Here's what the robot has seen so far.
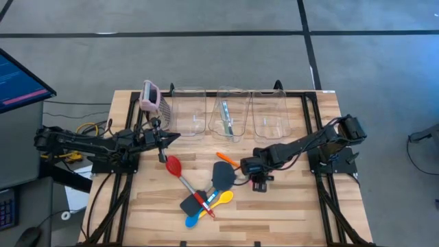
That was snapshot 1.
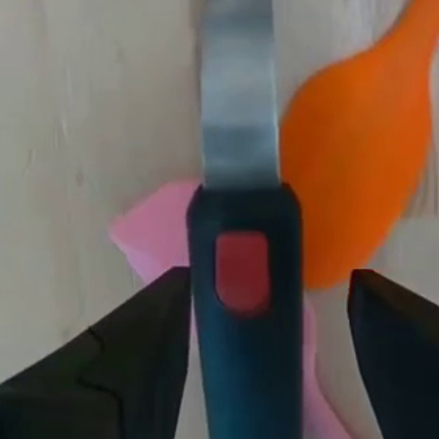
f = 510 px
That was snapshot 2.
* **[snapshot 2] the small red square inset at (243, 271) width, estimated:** 1.2cm
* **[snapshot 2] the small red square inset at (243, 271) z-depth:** 11.3cm
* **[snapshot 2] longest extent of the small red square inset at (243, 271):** 1.9cm
